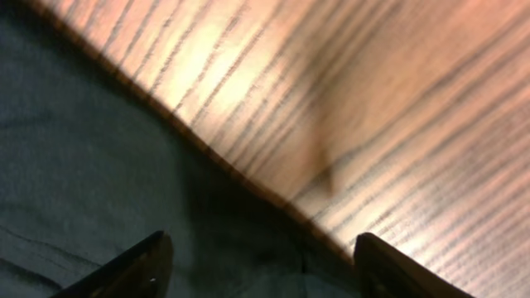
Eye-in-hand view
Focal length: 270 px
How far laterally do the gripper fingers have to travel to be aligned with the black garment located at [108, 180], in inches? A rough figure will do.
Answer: 3 in left, more or less.
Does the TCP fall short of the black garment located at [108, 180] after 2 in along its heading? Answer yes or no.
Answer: No
